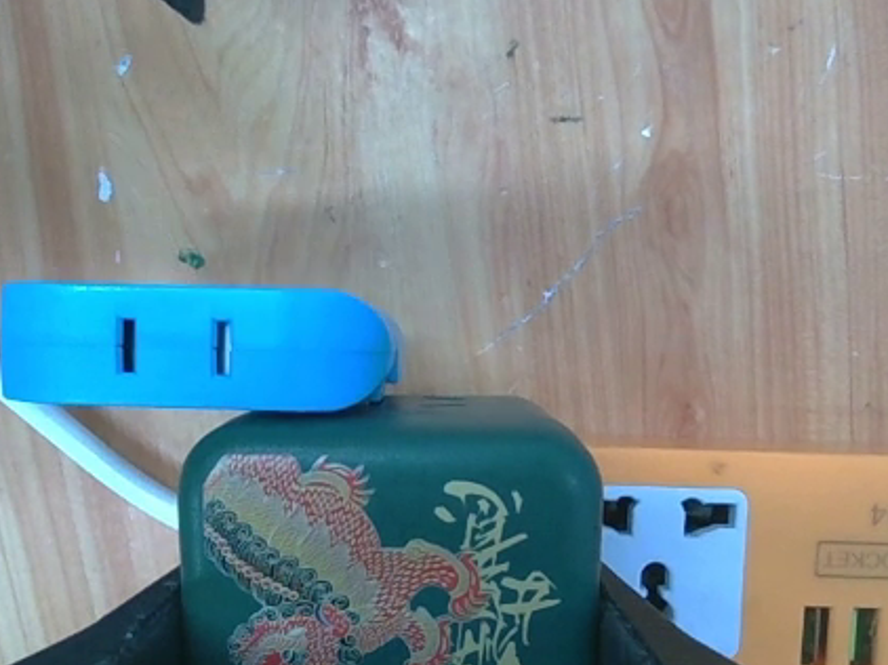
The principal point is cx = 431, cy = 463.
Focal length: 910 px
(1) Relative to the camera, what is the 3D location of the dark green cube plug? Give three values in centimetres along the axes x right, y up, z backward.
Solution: (-0.5, -0.7, -11.8)
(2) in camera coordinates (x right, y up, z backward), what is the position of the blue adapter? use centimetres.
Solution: (-4.3, 1.6, -11.9)
